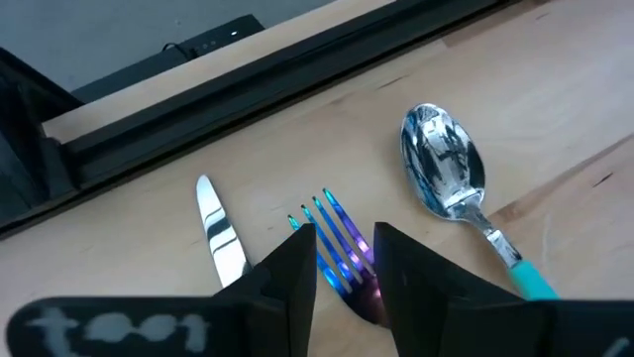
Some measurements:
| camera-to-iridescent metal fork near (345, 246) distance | 151 millimetres |
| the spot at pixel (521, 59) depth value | 178 millimetres |
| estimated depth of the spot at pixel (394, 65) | 173 millimetres |
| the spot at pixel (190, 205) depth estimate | 152 millimetres |
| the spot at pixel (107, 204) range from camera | 151 millimetres |
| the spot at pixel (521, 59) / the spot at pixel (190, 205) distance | 194 millimetres |
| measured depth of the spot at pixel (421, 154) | 146 millimetres |
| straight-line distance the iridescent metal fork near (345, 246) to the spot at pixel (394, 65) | 100 millimetres |
